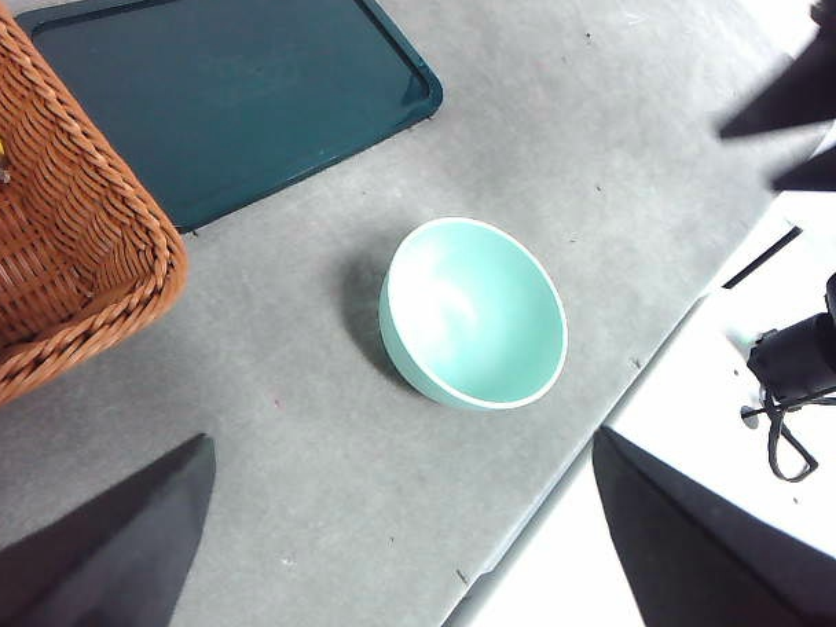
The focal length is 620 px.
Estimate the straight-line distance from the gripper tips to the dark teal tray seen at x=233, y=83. 0.358 meters
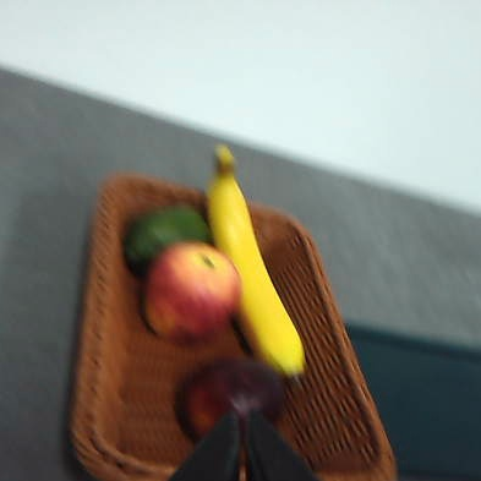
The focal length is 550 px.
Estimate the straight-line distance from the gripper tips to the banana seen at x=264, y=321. 0.298 meters
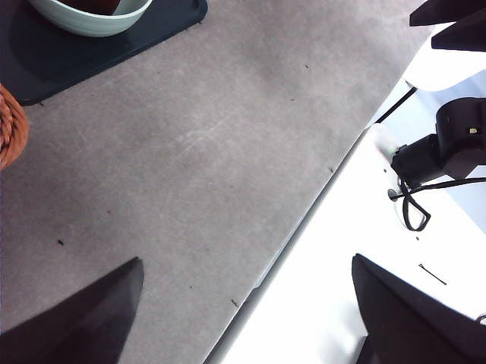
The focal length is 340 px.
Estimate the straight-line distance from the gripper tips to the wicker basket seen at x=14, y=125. 0.197 meters
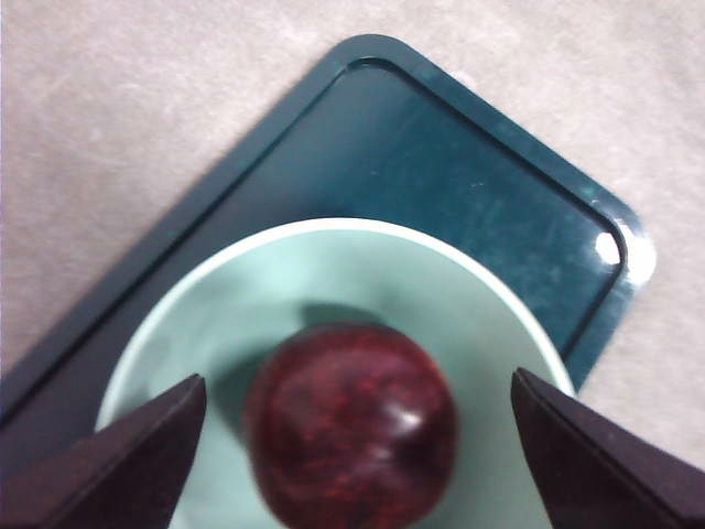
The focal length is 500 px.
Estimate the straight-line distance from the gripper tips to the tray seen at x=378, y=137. 0.122 meters
